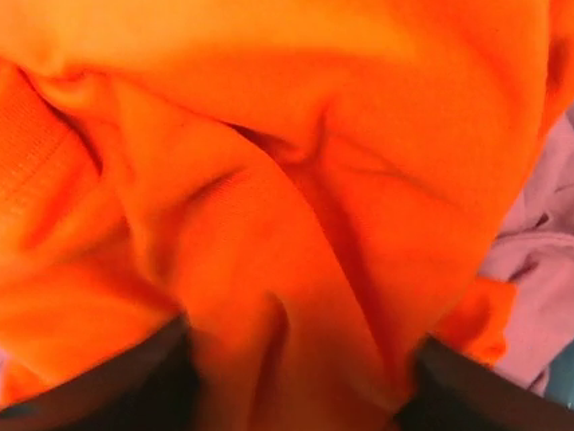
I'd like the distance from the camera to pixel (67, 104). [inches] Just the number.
4.6
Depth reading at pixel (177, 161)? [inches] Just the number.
4.3
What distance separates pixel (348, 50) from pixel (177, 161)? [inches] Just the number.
1.6
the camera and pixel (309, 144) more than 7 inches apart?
No.
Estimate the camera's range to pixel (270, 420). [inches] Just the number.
4.6
